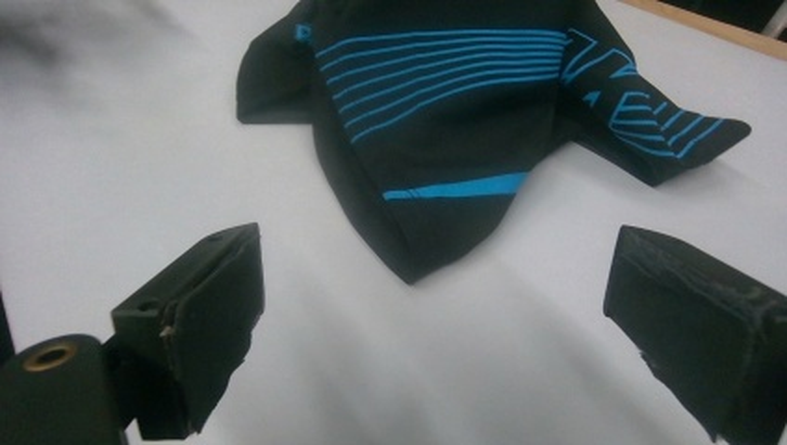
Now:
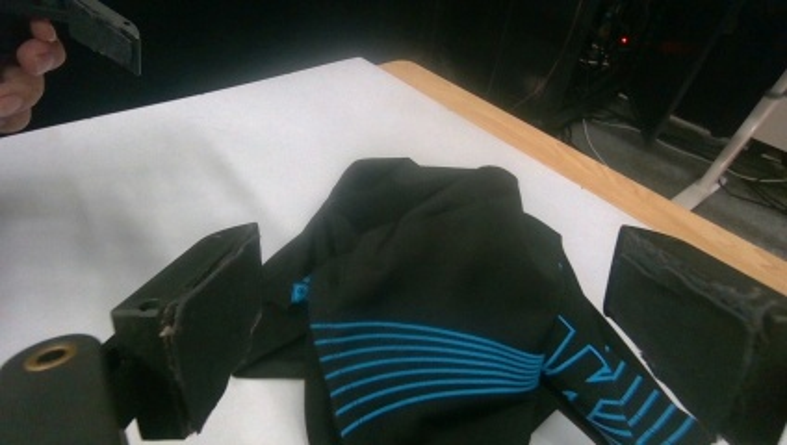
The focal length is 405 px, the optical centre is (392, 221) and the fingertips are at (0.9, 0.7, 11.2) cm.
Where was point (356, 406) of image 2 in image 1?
[366, 117]
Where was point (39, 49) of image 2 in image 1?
out of view
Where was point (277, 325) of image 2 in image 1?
[281, 70]
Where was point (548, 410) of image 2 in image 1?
[567, 135]
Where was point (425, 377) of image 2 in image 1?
[438, 78]
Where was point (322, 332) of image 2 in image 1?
[326, 57]
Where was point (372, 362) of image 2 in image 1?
[380, 74]
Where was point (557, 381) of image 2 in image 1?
[577, 85]
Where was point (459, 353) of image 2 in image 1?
[472, 49]
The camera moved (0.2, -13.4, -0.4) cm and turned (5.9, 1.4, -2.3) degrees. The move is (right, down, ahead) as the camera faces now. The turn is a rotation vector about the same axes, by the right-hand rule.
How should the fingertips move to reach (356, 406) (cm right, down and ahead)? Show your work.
In image 1: (366, 117)
Lens distortion: small
Without the rotation = (366, 117) rotated by (-5.9, -1.4, 2.3) degrees = (360, 159)
Disparity in y = 159 - 406 = -247 px
Pixels from centre = 159 - 221 = -62 px
Depth = (focal length * move down - pixels from centre * move ahead) / disparity = (405 * (-13.4) - (-62) * (-0.4)) / (-247) = (-5427 - 24.8) / (-247) = -5451.8 / (-247) = 22.1 cm
Right of the camera = (x - centre x) * depth / focal length = (356 - 392) * 22.1 / 405 = -2.0 cm
Down from the camera = (y - centre y) * depth / focal length = (406 - 221) * 22.1 / 405 = 10.1 cm
From the fingertips = (right, down, depth) - fingertips = (-2.0, 10.1, 22.1) - (0.9, 0.7, 11.2) = (-2.9, 9.4, 10.9) cm
Between the fingers? no
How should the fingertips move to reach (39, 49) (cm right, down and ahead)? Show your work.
In image 1: out of view, so can't triangulate
Depth: about 21.1 cm
Right of the camera: about -18.6 cm
Down from the camera: about -9.1 cm
From the fingertips = (right, down, depth) - fingertips = (-18.6, -9.1, 21.1) - (0.9, 0.7, 11.2) = (-19.5, -9.8, 9.9) cm
Between the fingers? no
